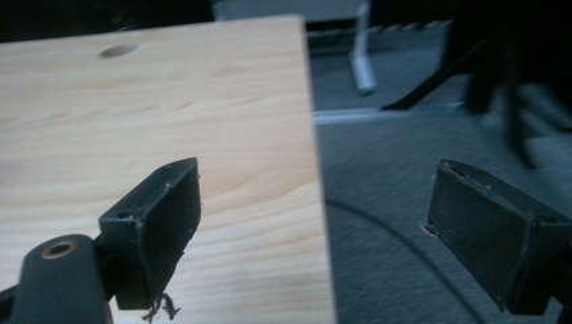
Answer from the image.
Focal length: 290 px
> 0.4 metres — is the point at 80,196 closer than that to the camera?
Yes
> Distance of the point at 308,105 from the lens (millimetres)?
Around 245 millimetres
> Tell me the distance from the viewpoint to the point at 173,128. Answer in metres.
Around 0.235 metres
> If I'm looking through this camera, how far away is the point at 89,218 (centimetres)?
Around 17.0 centimetres
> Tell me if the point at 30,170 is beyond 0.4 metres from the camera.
No
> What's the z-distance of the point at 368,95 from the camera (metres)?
Around 1.436 metres
